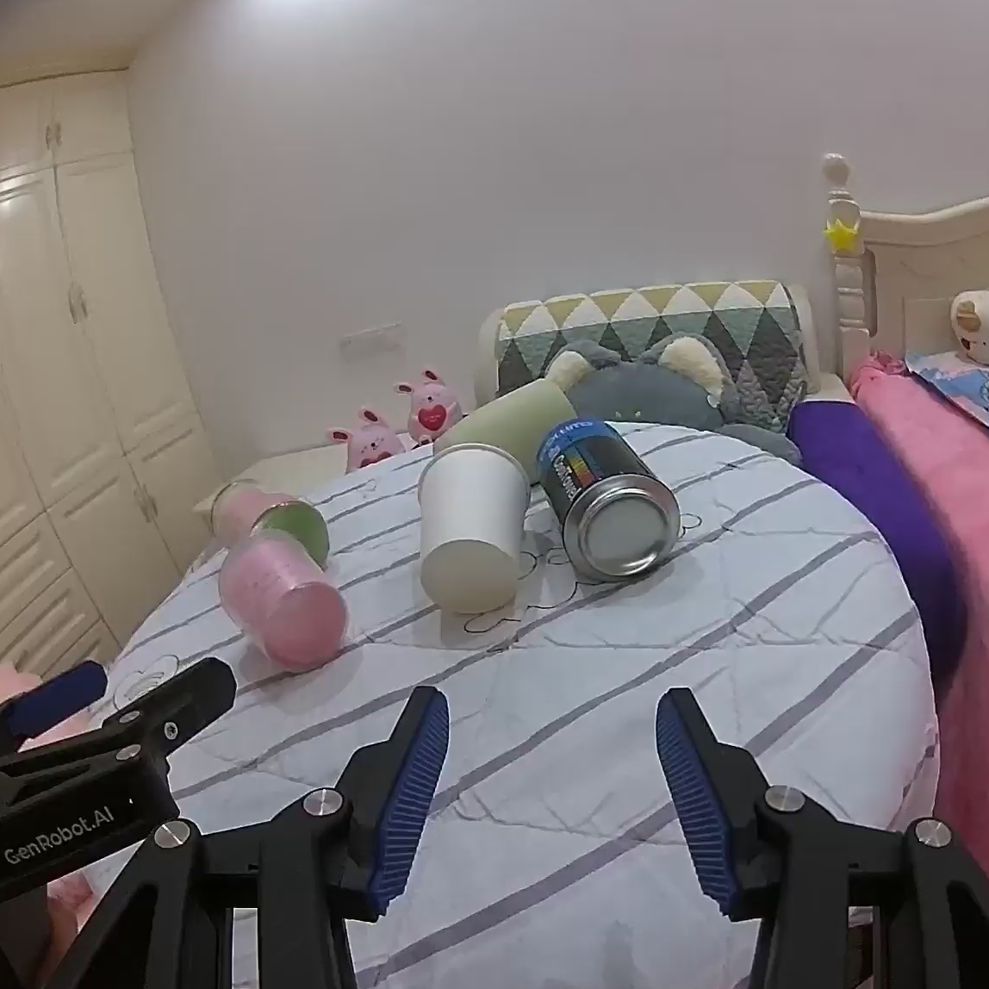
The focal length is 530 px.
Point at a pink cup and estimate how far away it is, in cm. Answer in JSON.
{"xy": [279, 597], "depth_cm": 25.0}
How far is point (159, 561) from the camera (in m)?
1.62
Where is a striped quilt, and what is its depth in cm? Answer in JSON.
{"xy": [551, 948], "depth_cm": 13.2}
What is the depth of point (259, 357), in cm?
152.8
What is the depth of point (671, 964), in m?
0.12
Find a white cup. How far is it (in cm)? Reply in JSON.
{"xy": [475, 488], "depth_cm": 29.6}
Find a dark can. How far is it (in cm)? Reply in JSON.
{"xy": [618, 519], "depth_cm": 27.0}
